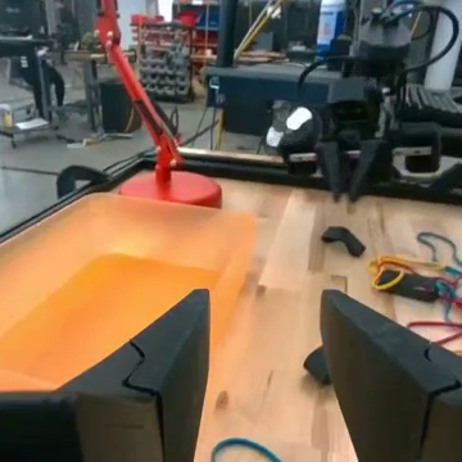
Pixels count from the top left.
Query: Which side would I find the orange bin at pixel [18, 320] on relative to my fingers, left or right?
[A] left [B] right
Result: A
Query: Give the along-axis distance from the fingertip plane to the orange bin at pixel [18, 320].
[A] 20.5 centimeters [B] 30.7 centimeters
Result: A
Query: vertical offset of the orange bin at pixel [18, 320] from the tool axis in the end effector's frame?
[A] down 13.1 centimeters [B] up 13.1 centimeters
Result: A
